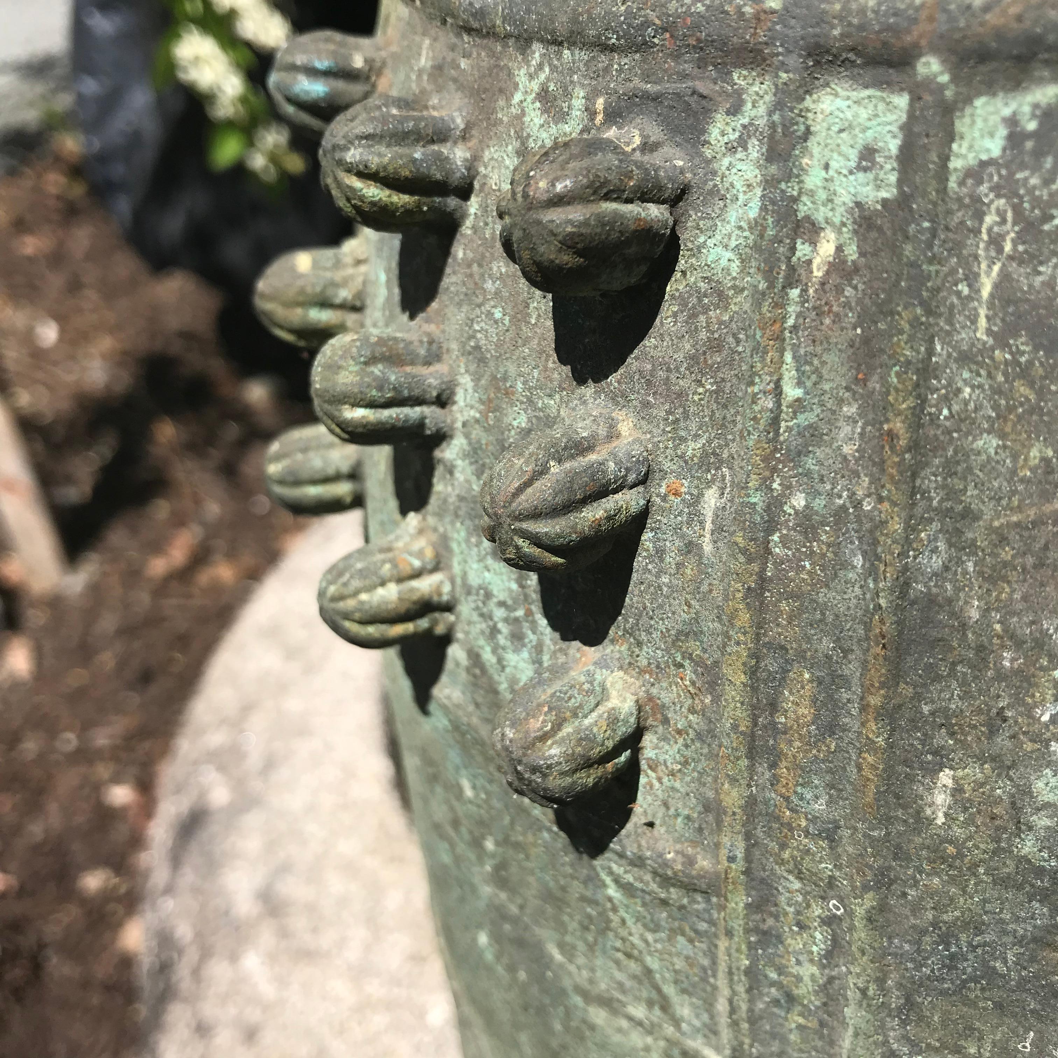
the white flower cluster at pixel 210,73 observed depth - 83.3 cm
